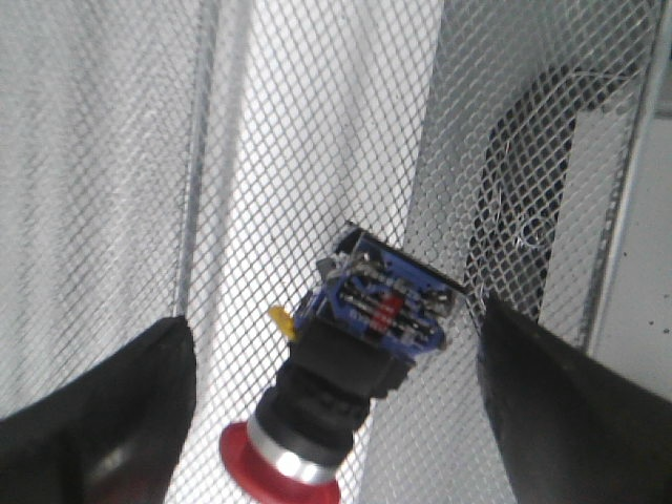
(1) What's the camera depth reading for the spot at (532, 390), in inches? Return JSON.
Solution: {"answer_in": 3.5}
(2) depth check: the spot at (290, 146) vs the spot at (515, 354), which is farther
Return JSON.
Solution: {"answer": "spot at (290, 146)"}
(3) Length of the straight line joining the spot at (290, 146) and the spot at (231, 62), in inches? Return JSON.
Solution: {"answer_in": 1.8}
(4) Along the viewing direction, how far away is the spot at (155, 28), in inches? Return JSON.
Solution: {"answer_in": 9.3}
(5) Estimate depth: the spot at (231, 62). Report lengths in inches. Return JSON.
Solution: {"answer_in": 9.3}
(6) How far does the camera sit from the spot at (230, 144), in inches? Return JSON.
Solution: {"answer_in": 9.6}
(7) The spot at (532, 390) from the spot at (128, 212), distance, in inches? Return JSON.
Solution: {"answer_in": 8.1}
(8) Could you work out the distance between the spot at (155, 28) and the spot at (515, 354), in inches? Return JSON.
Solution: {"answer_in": 8.4}
